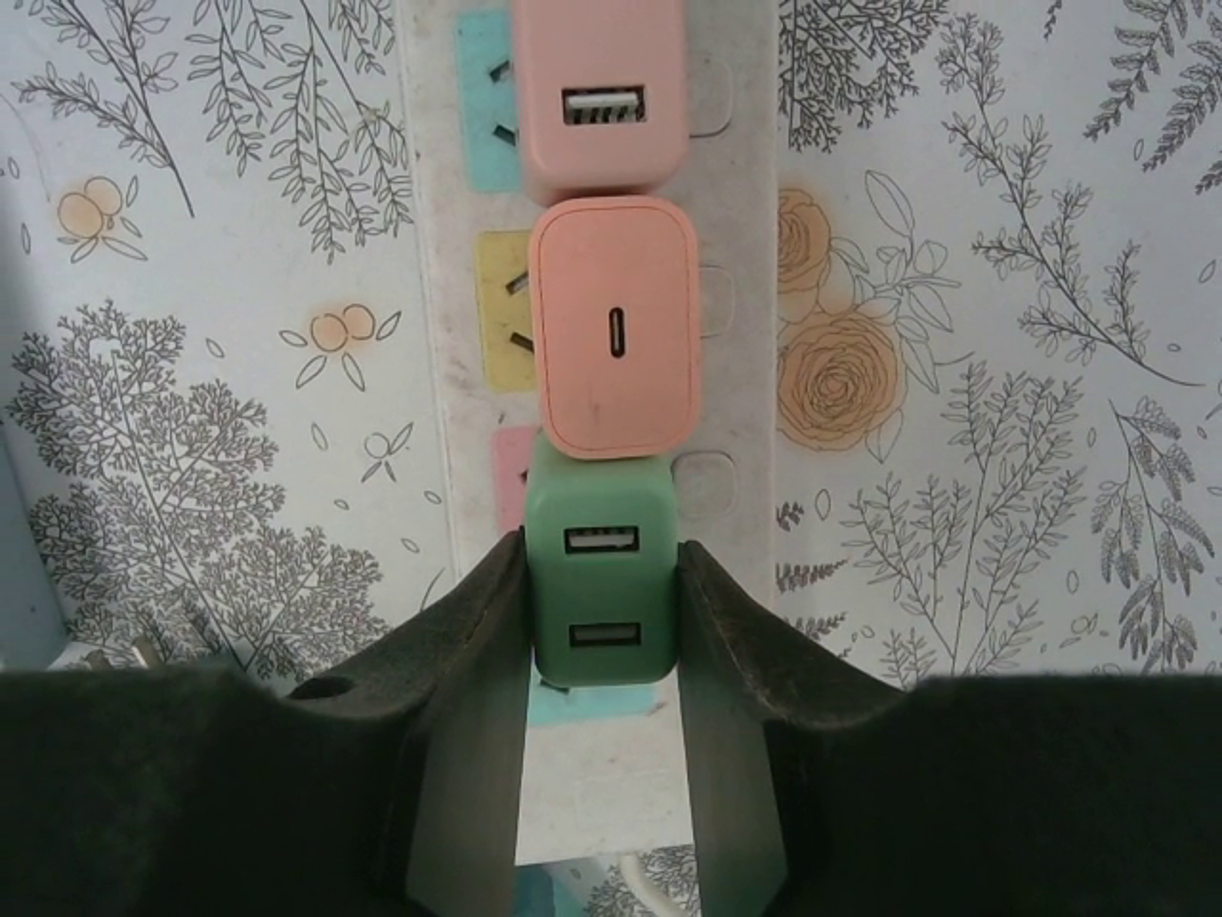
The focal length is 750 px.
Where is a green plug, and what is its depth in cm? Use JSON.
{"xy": [604, 612], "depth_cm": 12.7}
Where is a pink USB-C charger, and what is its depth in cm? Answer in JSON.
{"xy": [611, 325], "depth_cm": 11.9}
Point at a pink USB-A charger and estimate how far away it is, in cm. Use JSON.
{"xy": [598, 96], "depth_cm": 11.0}
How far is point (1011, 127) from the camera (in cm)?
19.5
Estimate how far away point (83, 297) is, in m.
0.182
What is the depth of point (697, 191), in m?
0.158
